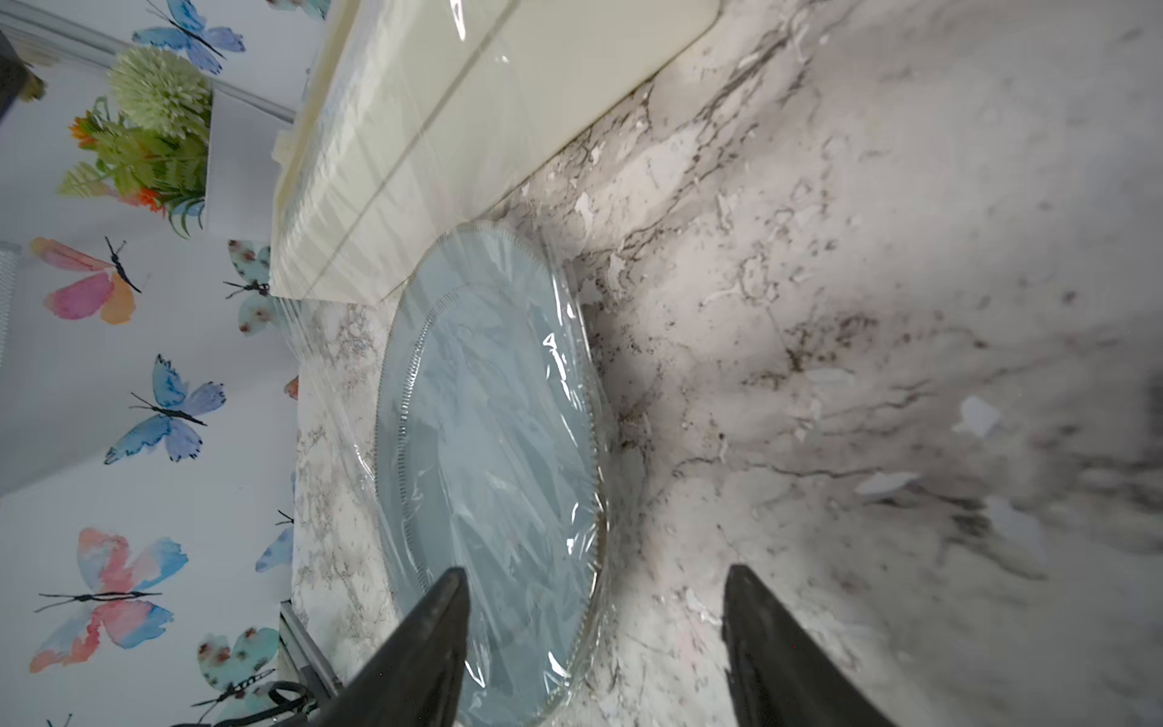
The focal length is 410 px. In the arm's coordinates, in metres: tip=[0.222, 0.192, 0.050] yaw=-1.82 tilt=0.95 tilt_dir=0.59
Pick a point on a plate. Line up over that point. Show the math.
Plate: pixel (486, 443)
Going straight down, the gripper lands at: (692, 548)
Error right in the picture ≈ -0.106 m
Error up in the picture ≈ 0.024 m
Picture right, in the arm's axes = (cos(yaw), sin(yaw)) = (cos(-1.82), sin(-1.82)) = (-0.247, -0.969)
Picture up, in the arm's axes = (-sin(yaw), cos(yaw)) = (0.969, -0.247)
Move = error right · picture right + error up · picture up = -0.106 · (-0.247, -0.969) + 0.024 · (0.969, -0.247) = (0.049, 0.097) m
Goal = tip + move = (0.222, 0.192) + (0.049, 0.097) = (0.271, 0.289) m
Length of the move = √(0.049² + 0.097²) = 0.109 m
Lined up before the move (within 0.02 m)? 0.109 ≥ 0.02, so no
